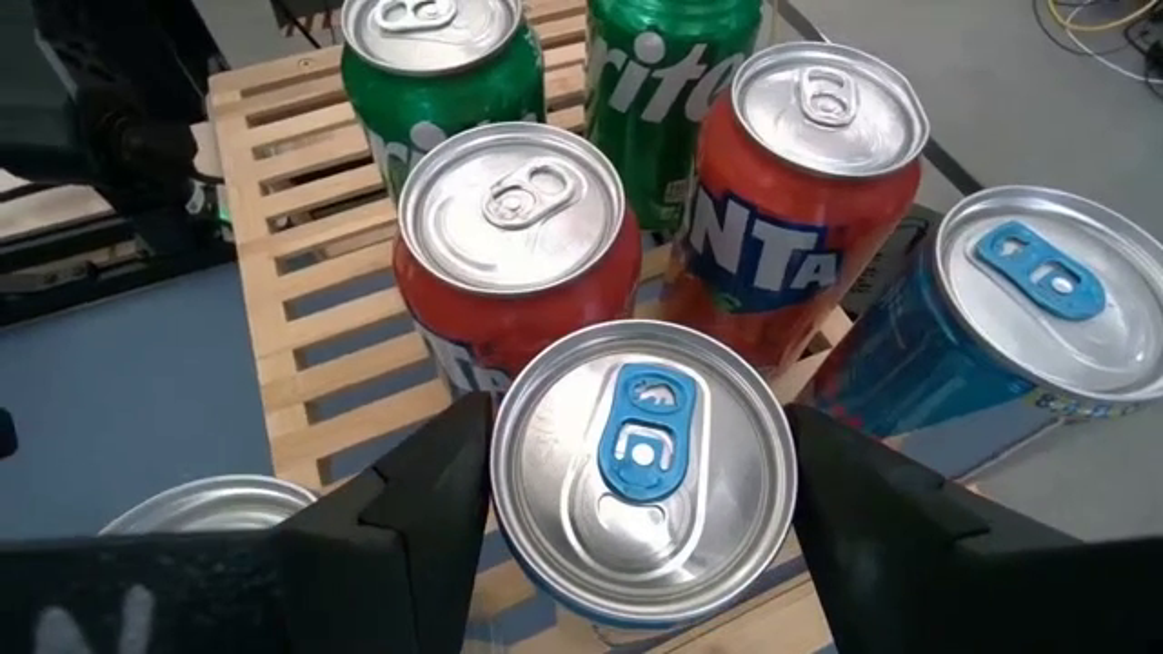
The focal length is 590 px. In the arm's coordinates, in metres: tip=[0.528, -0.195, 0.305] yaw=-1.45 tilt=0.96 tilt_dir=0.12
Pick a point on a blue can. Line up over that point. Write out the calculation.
Blue can: at (1007, 342)
Spot straight below the gripper: (644, 429)
Error right in the image ~ 0.070 m
Error up in the image ~ 0.015 m
Image right, in the arm's axes = (cos(yaw), sin(yaw)) = (cos(-1.45), sin(-1.45)) = (0.121, -0.993)
Image up, in the arm's axes = (-sin(yaw), cos(yaw)) = (0.993, 0.121)
Move = error right * image right + error up * image up = 0.070 * (0.121, -0.993) + 0.015 * (0.993, 0.121) = (0.023, -0.068) m
New position = tip + move = (0.528, -0.195) + (0.023, -0.068) = (0.551, -0.263) m
Length of the move = sqrt(0.023**2 + (-0.068)**2) = 0.072 m
Lined up before moving (within 0.02 m)? 0.072 >= 0.02, so no
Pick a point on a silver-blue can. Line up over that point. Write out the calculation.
Silver-blue can: at (644, 462)
Spot straight below the gripper: (644, 429)
Error right in the image ~ -0.001 m
Error up in the image ~ -0.012 m
Image right, in the arm's axes = (cos(yaw), sin(yaw)) = (cos(-1.45), sin(-1.45)) = (0.121, -0.993)
Image up, in the arm's axes = (-sin(yaw), cos(yaw)) = (0.993, 0.121)
Move = error right * image right + error up * image up = -0.001 * (0.121, -0.993) + (-0.012) * (0.993, 0.121) = (-0.012, 0.000) m
New position = tip + move = (0.528, -0.195) + (-0.012, 0.000) = (0.516, -0.195) m
Length of the move = sqrt((-0.012)**2 + 0.000**2) = 0.012 m
Lined up before moving (within 0.02 m)? 0.012 < 0.02, so yes
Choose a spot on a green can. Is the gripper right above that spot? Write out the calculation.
Green can: at (442, 69)
Spot straight below the gripper: (644, 429)
Error right in the image ~ -0.052 m
Error up in the image ~ 0.106 m
Image right, in the arm's axes = (cos(yaw), sin(yaw)) = (cos(-1.45), sin(-1.45)) = (0.121, -0.993)
Image up, in the arm's axes = (-sin(yaw), cos(yaw)) = (0.993, 0.121)
Move = error right * image right + error up * image up = -0.052 * (0.121, -0.993) + 0.106 * (0.993, 0.121) = (0.099, 0.064) m
New position = tip + move = (0.528, -0.195) + (0.099, 0.064) = (0.627, -0.131) m
Length of the move = sqrt(0.099**2 + 0.064**2) = 0.118 m
Lined up (within 0.02 m)? 0.118 >= 0.02, so no
